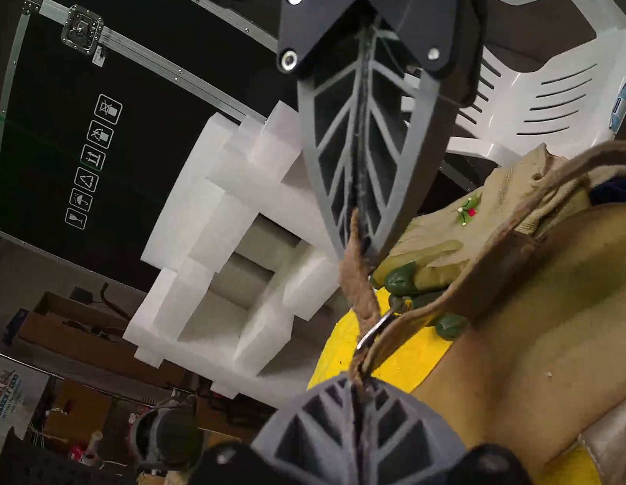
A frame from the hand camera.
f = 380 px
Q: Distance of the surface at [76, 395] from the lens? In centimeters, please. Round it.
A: approx. 194 centimeters
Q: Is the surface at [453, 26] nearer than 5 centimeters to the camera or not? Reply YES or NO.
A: NO
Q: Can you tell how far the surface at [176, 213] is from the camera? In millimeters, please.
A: approx. 1126 millimeters
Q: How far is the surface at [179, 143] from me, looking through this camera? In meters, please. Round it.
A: approx. 1.13 meters
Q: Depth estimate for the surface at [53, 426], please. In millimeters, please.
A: approx. 1747 millimeters
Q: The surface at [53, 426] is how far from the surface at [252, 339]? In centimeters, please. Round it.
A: approx. 148 centimeters
